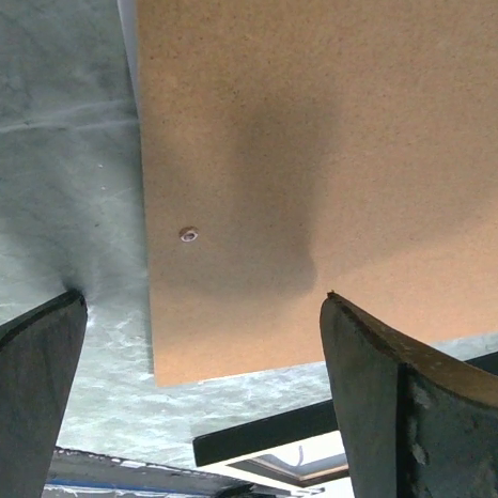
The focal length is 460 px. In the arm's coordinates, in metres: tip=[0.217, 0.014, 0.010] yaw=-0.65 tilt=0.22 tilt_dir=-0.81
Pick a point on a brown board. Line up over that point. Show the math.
Brown board: pixel (406, 135)
Going straight down, the gripper lands at: (196, 285)
Offset right in the picture ≈ 0.053 m
Offset up in the picture ≈ 0.057 m
Picture right, in the arm's axes = (cos(yaw), sin(yaw)) = (cos(-0.65), sin(-0.65)) = (0.796, -0.605)
Picture up, in the arm's axes = (-sin(yaw), cos(yaw)) = (0.605, 0.796)
Move = offset right × picture right + offset up × picture up = 0.053 × (0.796, -0.605) + 0.057 × (0.605, 0.796) = (0.077, 0.013) m
Goal = tip + move = (0.217, 0.014) + (0.077, 0.013) = (0.294, 0.027) m
Length of the move = √(0.077² + 0.013²) = 0.078 m
Lined up before the move (within 0.02 m)? 0.078 ≥ 0.02, so no
